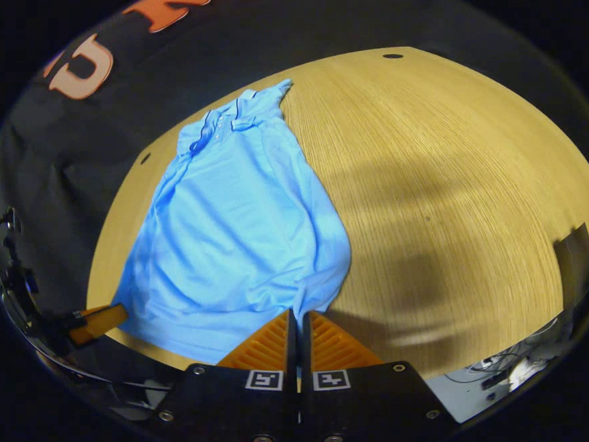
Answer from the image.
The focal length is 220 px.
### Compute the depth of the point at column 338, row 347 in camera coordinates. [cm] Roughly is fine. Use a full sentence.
The estimated depth of the point at column 338, row 347 from the camera is 9 cm.

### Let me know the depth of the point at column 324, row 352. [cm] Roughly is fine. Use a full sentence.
The point at column 324, row 352 has a depth from the camera of 9 cm.

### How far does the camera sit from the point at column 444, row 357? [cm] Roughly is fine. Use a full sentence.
The distance between the lens and the point at column 444, row 357 is 9 cm.

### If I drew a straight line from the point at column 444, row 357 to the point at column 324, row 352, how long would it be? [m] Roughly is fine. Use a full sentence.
In the real scene, the point at column 444, row 357 and the point at column 324, row 352 are separated by 0.09 m, point to point.

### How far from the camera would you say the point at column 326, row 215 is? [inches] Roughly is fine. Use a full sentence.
The point at column 326, row 215 appears at a camera distance of 7 in.

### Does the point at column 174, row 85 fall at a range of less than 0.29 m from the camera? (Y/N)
N

